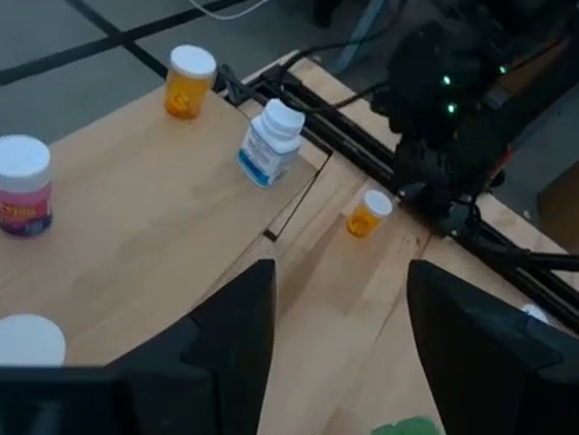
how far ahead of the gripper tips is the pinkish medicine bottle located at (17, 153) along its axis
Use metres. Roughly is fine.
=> I'd say 0.19 metres.
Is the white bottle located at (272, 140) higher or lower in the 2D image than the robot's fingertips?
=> The white bottle located at (272, 140) is higher in the 2D image.
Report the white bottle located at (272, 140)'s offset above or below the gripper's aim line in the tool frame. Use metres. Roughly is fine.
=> Go 0.03 metres down.
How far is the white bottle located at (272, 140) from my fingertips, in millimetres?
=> Approximately 328 millimetres.
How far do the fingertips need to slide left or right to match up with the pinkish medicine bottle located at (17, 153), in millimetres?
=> Roughly 203 millimetres left.
